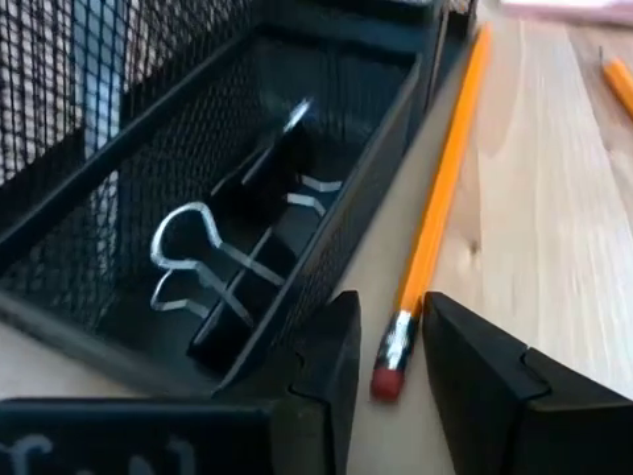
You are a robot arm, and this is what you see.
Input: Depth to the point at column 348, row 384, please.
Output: Roughly 0.084 meters.
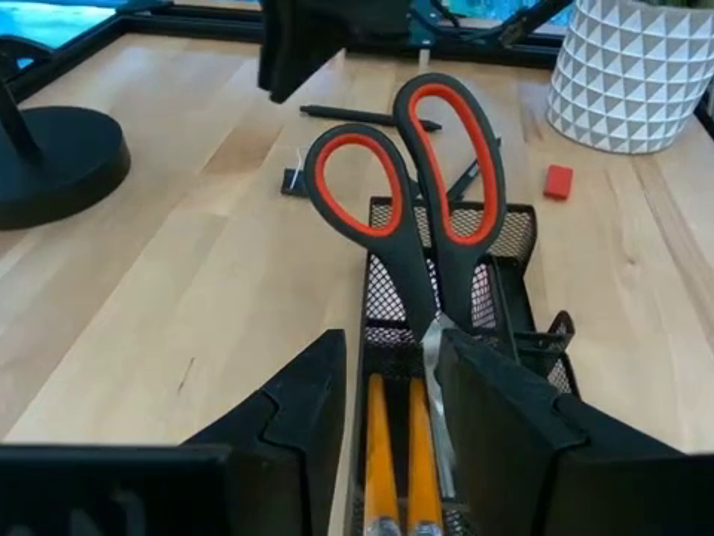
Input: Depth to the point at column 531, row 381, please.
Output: Roughly 0.079 meters.
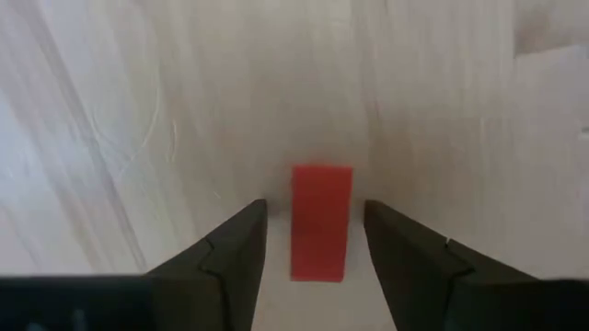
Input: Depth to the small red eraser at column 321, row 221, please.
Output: Roughly 0.109 meters.
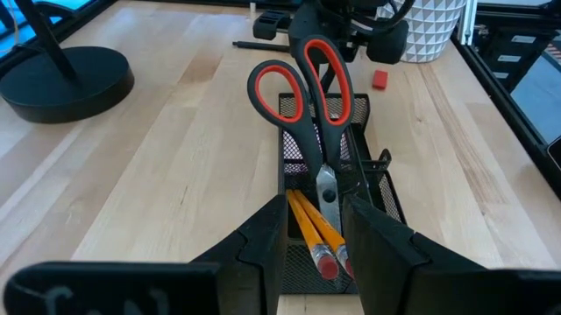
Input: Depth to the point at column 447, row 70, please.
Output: Roughly 0.480 meters.
